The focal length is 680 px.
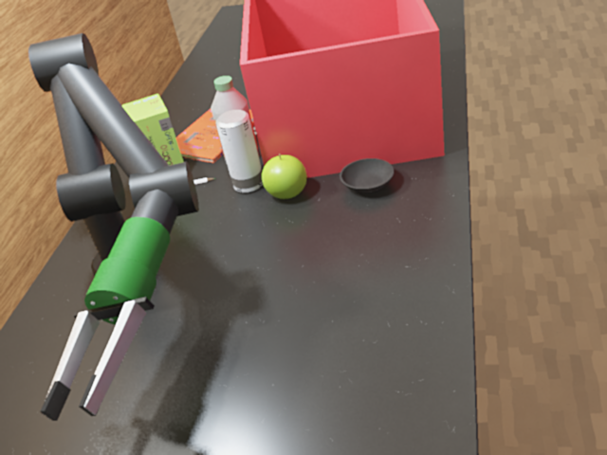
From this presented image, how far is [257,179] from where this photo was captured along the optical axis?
44.73 inches

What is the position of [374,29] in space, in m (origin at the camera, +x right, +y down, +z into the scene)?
(0.146, -0.409, 1.406)

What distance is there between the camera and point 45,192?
4.457 ft

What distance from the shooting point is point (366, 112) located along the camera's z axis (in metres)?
1.084

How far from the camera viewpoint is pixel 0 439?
81.7cm

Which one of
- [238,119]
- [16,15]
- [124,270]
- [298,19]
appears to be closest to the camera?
[124,270]

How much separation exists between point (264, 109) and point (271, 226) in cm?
18.5

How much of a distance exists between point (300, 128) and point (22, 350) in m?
0.529

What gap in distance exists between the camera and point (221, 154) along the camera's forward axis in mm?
1256

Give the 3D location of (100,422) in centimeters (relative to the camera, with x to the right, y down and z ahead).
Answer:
(-24.3, 23.3, 81.3)

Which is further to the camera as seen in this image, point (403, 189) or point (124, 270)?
point (403, 189)

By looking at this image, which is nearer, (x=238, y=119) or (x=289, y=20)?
(x=238, y=119)

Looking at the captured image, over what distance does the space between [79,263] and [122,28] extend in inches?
32.53

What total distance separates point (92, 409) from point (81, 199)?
0.338 m

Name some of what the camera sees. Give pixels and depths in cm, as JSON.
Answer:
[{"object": "can", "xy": [240, 151], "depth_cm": 109.3}, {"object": "bowl", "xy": [366, 174], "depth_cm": 112.5}]

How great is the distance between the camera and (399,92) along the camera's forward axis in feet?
3.495

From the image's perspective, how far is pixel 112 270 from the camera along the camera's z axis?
753mm

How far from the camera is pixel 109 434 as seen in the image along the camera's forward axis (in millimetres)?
796
